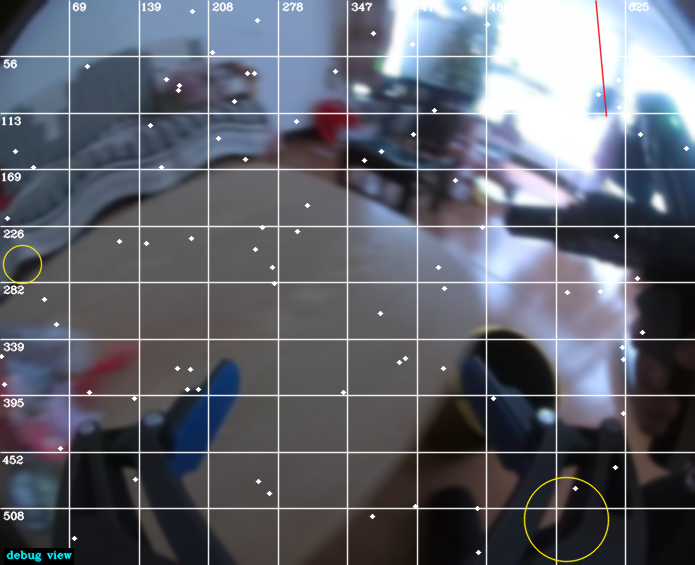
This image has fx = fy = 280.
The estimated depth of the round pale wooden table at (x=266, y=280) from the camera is 277 mm.
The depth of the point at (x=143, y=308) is 232 mm.
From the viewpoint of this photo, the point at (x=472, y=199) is 1468 mm away.
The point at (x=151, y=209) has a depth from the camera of 365 mm.
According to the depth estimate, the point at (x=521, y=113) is 2149 mm from the camera.
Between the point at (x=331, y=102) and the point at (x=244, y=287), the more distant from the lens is the point at (x=331, y=102).
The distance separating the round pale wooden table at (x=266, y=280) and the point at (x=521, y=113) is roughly 3333 mm.
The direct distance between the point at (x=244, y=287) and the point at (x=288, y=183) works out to 244 mm.
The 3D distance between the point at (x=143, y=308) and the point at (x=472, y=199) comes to 1651 mm.
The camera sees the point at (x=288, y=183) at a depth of 439 mm.
